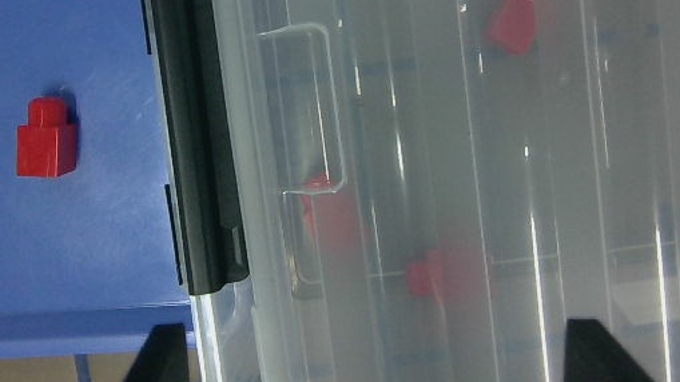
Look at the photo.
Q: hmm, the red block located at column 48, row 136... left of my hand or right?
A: left
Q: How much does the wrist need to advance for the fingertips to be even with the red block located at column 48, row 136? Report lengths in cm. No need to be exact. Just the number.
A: 29
